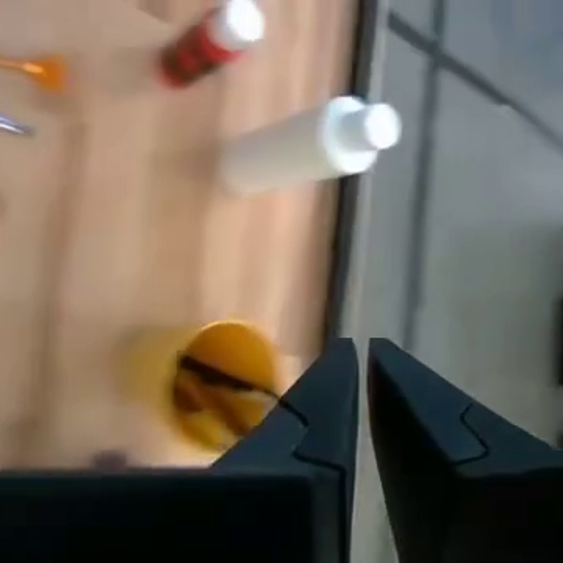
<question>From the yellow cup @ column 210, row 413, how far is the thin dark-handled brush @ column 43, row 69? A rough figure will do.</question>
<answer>Close to 10 inches.</answer>
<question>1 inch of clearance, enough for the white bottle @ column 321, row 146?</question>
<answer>no</answer>
